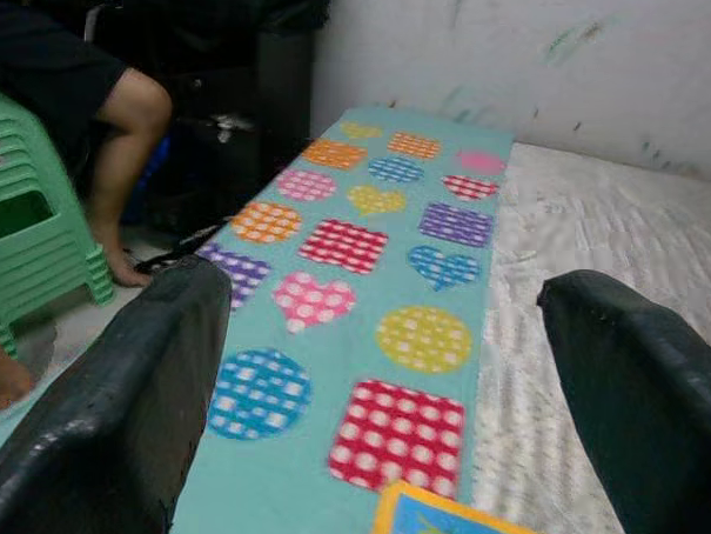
<question>Compute the depth of the spot at [699, 209] in camera coordinates. In inches, please. Digits only.</question>
<answer>44.0</answer>
<question>How far does the spot at [6, 82] lie from the point of view of this shot? In inches, please. Digits only.</question>
<answer>34.8</answer>
<question>Tell me the distance between the camera and the spot at [632, 519]. In inches, please. Digits only.</question>
<answer>2.9</answer>
<question>Tell me the distance from the viewpoint to the spot at [537, 225]. In inches, please. Digits only.</question>
<answer>38.1</answer>
